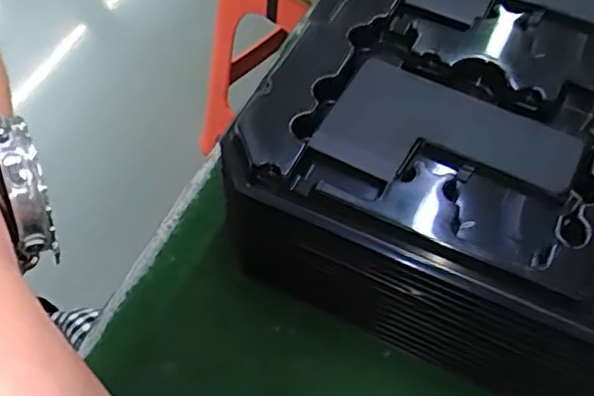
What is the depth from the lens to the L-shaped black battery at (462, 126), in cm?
24.9
